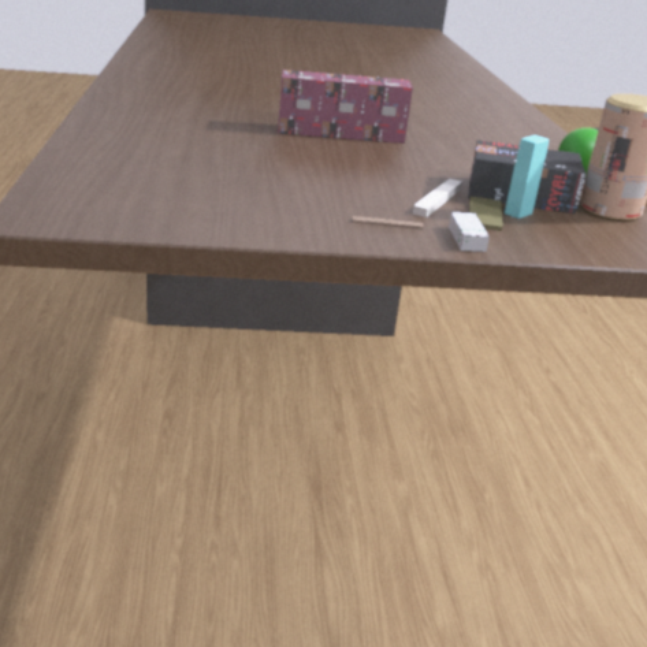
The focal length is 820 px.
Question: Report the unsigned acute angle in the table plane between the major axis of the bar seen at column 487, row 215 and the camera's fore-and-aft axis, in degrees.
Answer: 7 deg

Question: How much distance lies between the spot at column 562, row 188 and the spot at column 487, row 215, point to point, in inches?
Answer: 4 inches

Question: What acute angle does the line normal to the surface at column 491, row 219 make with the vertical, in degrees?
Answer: 2 deg

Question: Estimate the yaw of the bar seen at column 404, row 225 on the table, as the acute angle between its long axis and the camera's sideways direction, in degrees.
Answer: 2 deg

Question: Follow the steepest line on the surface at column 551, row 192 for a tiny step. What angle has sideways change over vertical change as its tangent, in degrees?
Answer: 0 deg

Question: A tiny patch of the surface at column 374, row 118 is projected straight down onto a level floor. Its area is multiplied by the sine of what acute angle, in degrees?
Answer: 0 deg

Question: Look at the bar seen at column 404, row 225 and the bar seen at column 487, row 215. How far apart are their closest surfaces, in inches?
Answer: 2 inches

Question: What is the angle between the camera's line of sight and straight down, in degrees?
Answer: 62 deg

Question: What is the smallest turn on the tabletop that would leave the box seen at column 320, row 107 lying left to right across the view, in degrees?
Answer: 1 deg

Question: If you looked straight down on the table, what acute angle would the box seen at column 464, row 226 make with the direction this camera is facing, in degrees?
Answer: 7 deg

